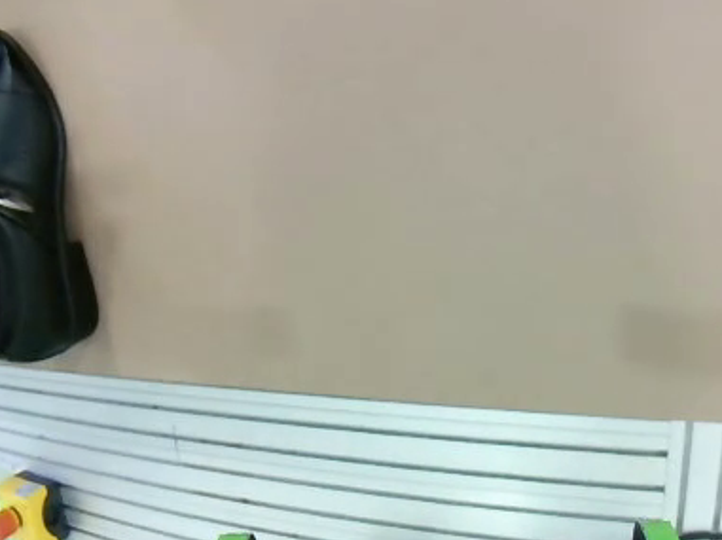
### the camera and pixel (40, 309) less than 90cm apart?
yes

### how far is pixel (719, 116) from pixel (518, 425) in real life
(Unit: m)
0.299

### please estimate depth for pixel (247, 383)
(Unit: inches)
18.2

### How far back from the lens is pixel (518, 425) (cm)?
52.6

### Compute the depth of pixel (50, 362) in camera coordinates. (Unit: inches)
21.7

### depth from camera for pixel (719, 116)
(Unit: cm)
31.6

